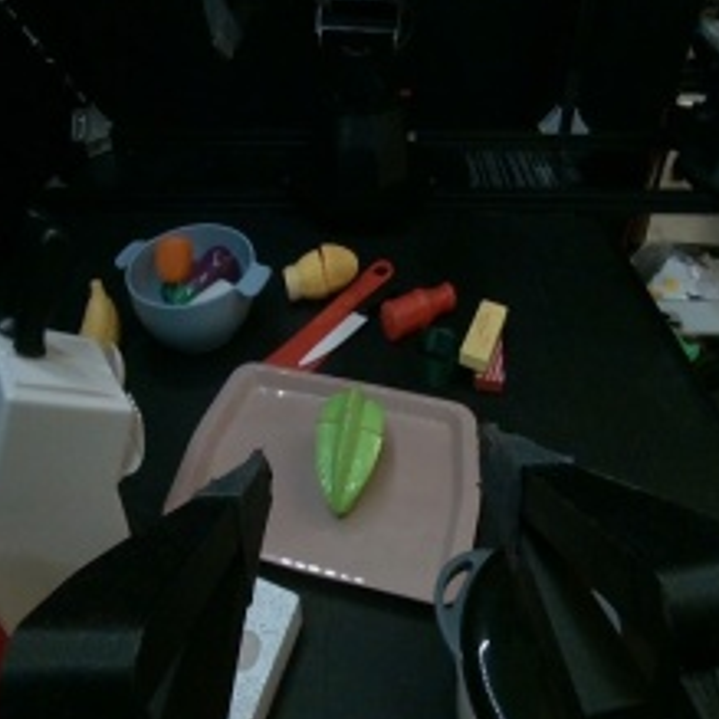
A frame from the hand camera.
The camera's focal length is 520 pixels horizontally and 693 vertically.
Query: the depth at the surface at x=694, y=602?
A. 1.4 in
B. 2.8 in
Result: B. 2.8 in
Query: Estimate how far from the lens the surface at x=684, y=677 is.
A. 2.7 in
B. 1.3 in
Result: A. 2.7 in
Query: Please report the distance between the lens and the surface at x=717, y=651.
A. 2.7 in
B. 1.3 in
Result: A. 2.7 in
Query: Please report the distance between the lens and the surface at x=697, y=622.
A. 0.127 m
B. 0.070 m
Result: B. 0.070 m
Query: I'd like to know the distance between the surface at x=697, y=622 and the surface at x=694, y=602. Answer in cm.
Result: 0.2 cm
